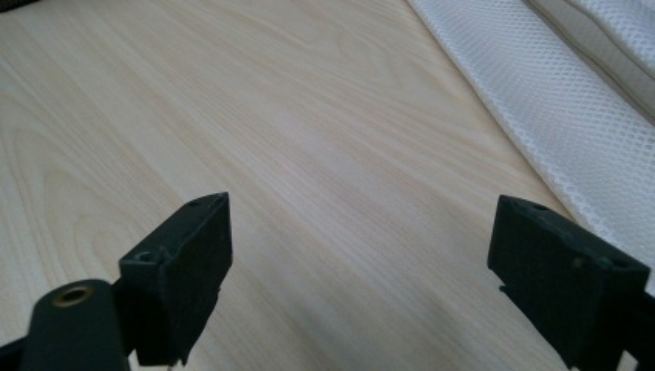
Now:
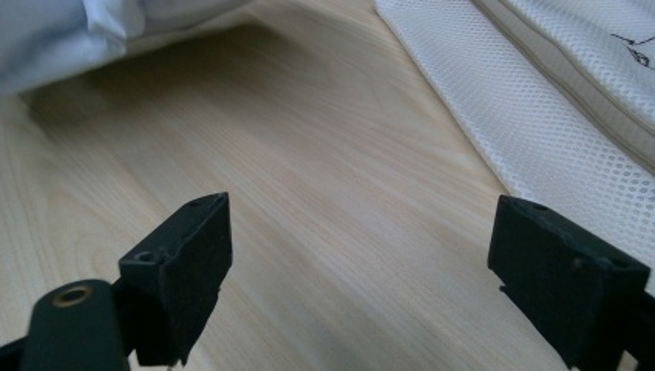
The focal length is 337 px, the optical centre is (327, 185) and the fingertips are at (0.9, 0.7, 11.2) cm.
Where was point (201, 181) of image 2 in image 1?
[208, 160]
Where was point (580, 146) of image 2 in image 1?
[616, 127]
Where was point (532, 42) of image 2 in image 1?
[560, 13]
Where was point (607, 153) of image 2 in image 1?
[646, 135]
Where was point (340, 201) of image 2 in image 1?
[358, 183]
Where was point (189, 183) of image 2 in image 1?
[195, 162]
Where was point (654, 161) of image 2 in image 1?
out of view
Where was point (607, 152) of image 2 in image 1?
[646, 134]
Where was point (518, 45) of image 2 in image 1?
[545, 18]
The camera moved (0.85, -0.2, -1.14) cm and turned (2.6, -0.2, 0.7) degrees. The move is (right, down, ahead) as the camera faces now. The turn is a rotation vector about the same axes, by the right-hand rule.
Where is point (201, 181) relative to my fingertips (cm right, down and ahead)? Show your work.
Match in image 1: (208, 160)
Lens distortion: small
With the camera's turn undone = (208, 160) rotated by (-2.6, 0.2, -0.7) degrees = (209, 177)
Parallax in x = 209 − 201 = 8 px, too small to triangulate
Depth ≈ 17.6 cm
Right of the camera = (x − centre x) × depth / focal length = (201 − 327) × 17.6 / 337 = -6.6 cm
Down from the camera = (y − centre y) × depth / focal length = (181 − 185) × 17.6 / 337 = -0.2 cm
From the fingertips = (right, down, depth) − fingertips = (-6.6, -0.2, 17.6) − (0.9, 0.7, 11.2) = (-7.5, -0.9, 6.4) cm
If I closed now, would that point be between the fingertips? no
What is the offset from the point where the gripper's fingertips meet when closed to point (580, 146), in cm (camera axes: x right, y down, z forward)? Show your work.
Match in image 1: (616, 127)
Lens distortion: small
With the camera's turn undone = (616, 127) rotated by (-2.6, 0.2, -0.7) degrees = (615, 139)
Parallax in x = 615 − 580 = 35 px
Pixels from centre = 615 − 327 = 288 px
Depth = (focal length × move right − pixels from centre × move ahead) / parallax = (337 × 0.85 − 288 × (-1.14)) / 35 = (286.45 − (-328.32)) / 35 = 614.77 / 35 = 17.6 cm
Right of the camera ≈ 13.4 cm
Down from the camera ≈ -2.1 cm
From the fingertips = (right, down, depth) − fingertips = (13.4, -2.1, 17.6) − (0.9, 0.7, 11.2) = (12.5, -2.8, 6.4) cm
If I closed now, would that point be between the fingertips? no
